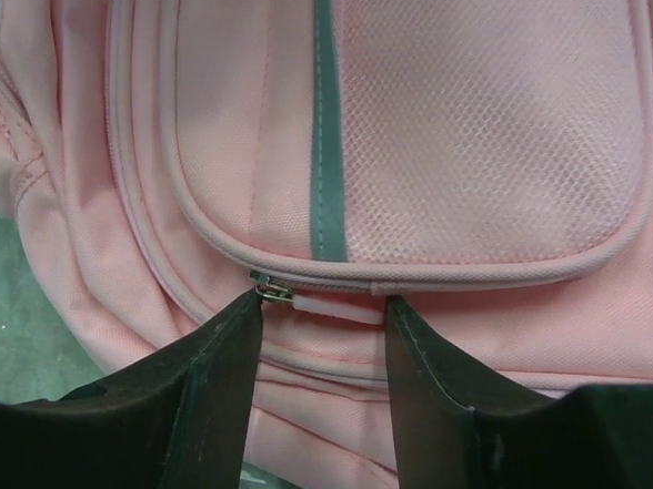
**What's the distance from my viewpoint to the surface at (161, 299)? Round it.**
16cm

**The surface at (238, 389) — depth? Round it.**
12cm

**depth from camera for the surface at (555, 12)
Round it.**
14cm

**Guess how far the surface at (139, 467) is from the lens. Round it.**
6cm

